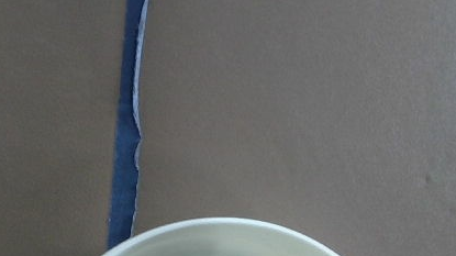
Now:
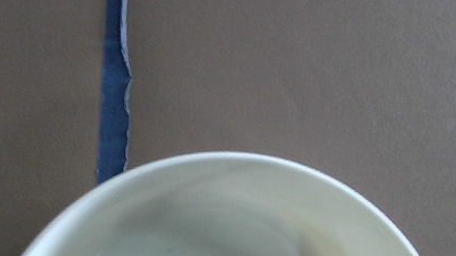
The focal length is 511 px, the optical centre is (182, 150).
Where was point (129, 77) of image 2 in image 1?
[139, 137]
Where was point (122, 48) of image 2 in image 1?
[134, 112]
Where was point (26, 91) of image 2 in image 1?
[48, 148]
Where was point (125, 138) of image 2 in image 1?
[135, 192]
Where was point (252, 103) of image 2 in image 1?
[247, 162]
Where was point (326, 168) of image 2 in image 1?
[311, 220]
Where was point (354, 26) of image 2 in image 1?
[337, 96]
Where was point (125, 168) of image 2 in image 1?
[134, 218]
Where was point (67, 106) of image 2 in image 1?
[84, 162]
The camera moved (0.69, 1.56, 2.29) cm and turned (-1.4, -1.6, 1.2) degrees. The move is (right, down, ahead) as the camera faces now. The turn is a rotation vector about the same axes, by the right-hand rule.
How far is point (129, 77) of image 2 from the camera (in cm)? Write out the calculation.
Match in image 1: (139, 137)
Lens distortion: small
With the camera's turn undone = (139, 137) rotated by (1.4, 1.6, -1.2) degrees = (153, 125)
Shift in y = 125 - 77 = 48 px
Pixels from centre = 125 - 150 = -25 px
Depth = (focal length * move down - pixels from centre * move ahead) / shift = (511 * 1.56 - (-25) * 2.29) / 48 = (797.16 - (-57.25)) / 48 = 854.41 / 48 = 17.8 cm
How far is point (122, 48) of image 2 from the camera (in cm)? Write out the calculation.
Match in image 1: (134, 112)
Lens distortion: small
With the camera's turn undone = (134, 112) rotated by (1.4, 1.6, -1.2) degrees = (147, 100)
Shift in y = 100 - 48 = 52 px
Pixels from centre = 100 - 150 = -50 px
Depth = (focal length * move down - pixels from centre * move ahead) / shift = (511 * 1.56 - (-50) * 2.29) / 52 = (797.16 - (-114.5)) / 52 = 911.66 / 52 = 17.5 cm
